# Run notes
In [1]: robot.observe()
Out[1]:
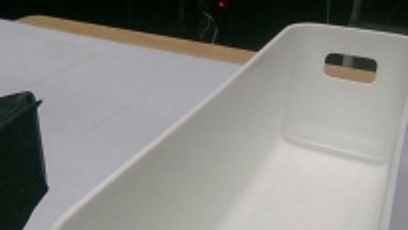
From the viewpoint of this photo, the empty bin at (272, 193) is 311 mm away.
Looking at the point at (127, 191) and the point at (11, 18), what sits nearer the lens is the point at (127, 191).
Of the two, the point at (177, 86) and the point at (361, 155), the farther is the point at (177, 86).
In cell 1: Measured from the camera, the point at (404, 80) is 323 mm away.
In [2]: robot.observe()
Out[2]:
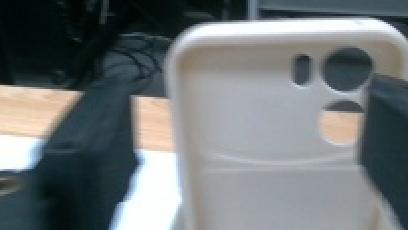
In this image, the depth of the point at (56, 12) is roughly 1577 mm.
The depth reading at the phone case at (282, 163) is 167 mm.
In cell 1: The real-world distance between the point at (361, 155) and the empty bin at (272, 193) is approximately 88 mm.
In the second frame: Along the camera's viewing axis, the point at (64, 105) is 451 mm out.
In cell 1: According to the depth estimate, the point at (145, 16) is 1688 mm from the camera.
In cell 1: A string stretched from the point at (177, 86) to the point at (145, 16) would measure 1288 mm.
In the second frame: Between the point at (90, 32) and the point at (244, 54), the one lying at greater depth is the point at (90, 32).
